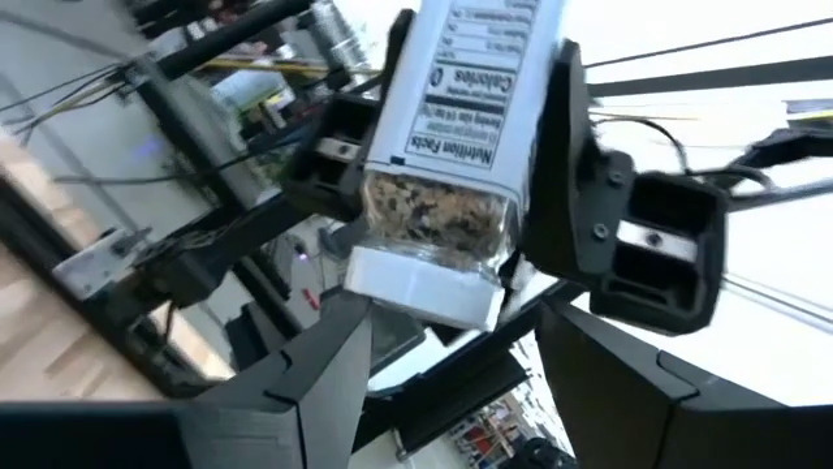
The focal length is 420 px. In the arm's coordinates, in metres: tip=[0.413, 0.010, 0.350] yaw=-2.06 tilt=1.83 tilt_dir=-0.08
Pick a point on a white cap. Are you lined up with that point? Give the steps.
White cap: pixel (423, 289)
Going straight down, the gripper lands at: (459, 312)
Gap right in the picture ≈ -0.010 m
Gap up in the picture ≈ 0.000 m
Picture right, in the arm's axes = (cos(yaw), sin(yaw)) = (cos(-2.06), sin(-2.06)) = (-0.470, -0.883)
Picture up, in the arm's axes = (-sin(yaw), cos(yaw)) = (0.883, -0.470)
Move = gap right * picture right + gap up * picture up = -0.010 * (-0.470, -0.883) + 0.000 * (0.883, -0.470) = (0.005, 0.009) m
Target = tip + move = (0.413, 0.010) + (0.005, 0.009) = (0.418, 0.019) m
Length of the move = sqrt(0.005^2 + 0.009^2) = 0.010 m
Lined up (within 0.02 m)? 0.010 < 0.02, so yes
